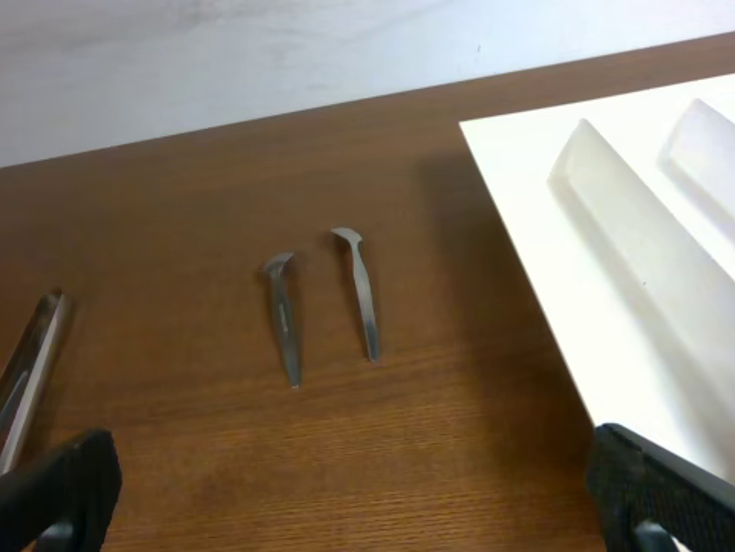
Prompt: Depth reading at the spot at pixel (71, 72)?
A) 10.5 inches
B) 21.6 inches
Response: B) 21.6 inches

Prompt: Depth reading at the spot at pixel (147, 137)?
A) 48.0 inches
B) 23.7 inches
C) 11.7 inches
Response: B) 23.7 inches

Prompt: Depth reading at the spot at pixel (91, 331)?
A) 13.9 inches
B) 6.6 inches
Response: A) 13.9 inches

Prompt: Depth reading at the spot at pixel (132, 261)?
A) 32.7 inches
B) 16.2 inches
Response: B) 16.2 inches

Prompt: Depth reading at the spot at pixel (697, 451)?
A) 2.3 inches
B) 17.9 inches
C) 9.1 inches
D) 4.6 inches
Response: C) 9.1 inches

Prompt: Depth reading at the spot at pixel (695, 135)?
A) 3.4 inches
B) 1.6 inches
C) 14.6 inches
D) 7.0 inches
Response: C) 14.6 inches

